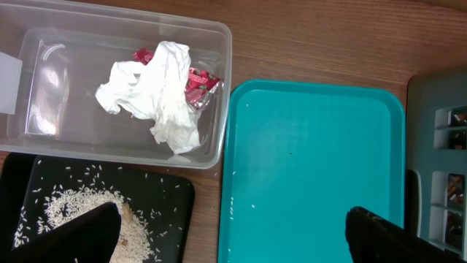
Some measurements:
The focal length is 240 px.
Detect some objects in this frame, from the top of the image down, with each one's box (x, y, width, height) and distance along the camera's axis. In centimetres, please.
- clear plastic container: [0, 0, 231, 169]; 38.1 cm
- white crumpled tissue: [96, 41, 105, 113]; 34.4 cm
- red candy wrapper: [134, 48, 89, 62]; 36.3 cm
- teal plastic tray: [218, 80, 187, 183]; 39.8 cm
- black tray: [18, 156, 177, 106]; 37.5 cm

